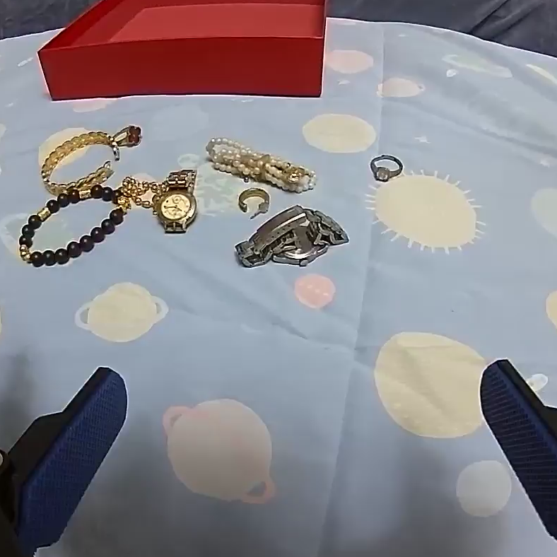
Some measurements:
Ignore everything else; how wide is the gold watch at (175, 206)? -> 1.0 in
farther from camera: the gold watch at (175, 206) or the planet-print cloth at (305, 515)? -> the gold watch
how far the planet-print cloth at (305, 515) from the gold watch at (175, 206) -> 6.6 in
